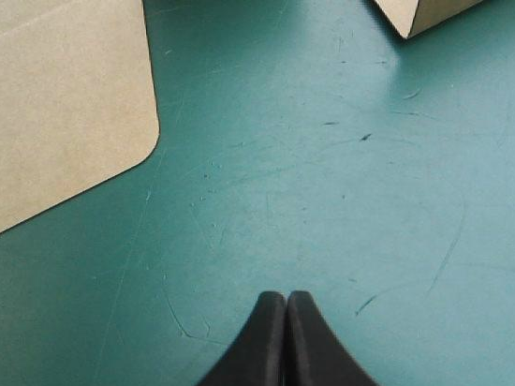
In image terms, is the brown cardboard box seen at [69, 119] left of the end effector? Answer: Yes.
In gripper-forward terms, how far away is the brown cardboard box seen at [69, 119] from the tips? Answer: Roughly 12.4 cm.
